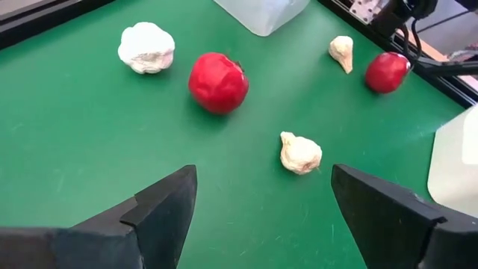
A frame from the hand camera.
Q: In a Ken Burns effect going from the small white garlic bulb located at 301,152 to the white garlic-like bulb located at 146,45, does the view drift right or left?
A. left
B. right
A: A
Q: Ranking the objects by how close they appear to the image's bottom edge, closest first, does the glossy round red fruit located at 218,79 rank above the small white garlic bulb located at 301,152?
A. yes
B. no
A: B
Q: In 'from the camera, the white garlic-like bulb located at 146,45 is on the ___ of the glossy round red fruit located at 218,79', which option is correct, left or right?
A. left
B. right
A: A
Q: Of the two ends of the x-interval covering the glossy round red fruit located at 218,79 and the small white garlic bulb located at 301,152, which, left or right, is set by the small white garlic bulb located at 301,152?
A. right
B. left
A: A
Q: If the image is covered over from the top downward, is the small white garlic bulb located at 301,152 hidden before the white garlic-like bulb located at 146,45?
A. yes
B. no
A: B
